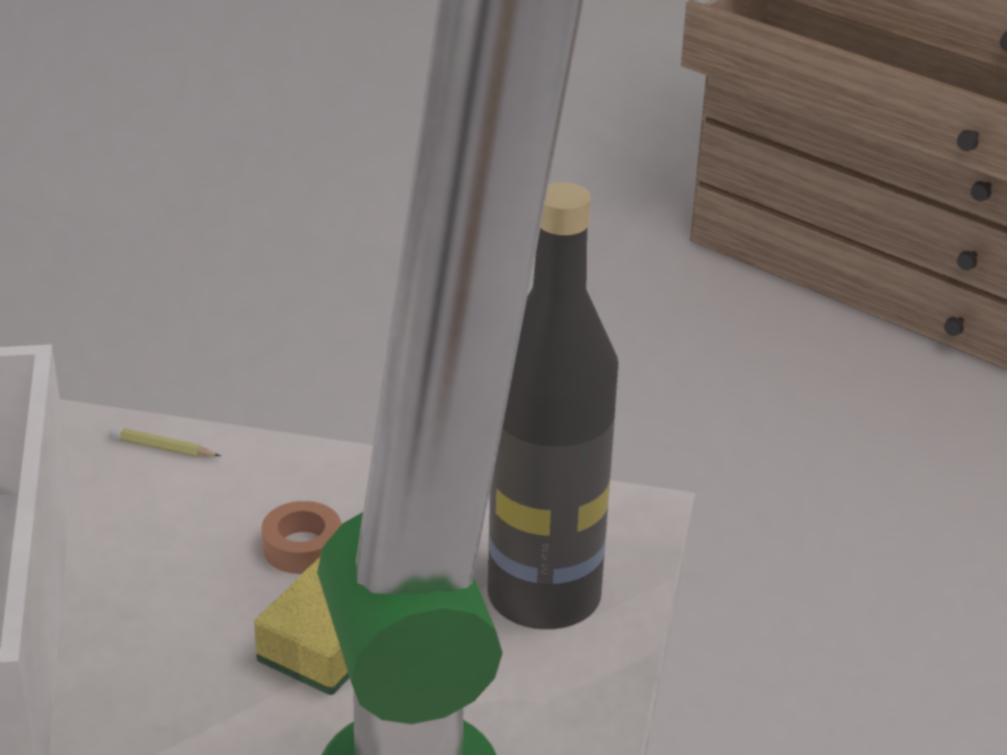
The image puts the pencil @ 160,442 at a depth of 4.4 feet.
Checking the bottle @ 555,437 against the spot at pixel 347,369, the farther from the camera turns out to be the spot at pixel 347,369.
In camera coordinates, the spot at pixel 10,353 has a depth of 4.1 feet.
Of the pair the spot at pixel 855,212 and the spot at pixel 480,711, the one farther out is the spot at pixel 855,212.
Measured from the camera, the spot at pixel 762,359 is 8.6 feet away.
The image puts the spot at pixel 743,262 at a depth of 9.2 feet.
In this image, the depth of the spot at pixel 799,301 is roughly 9.0 feet.
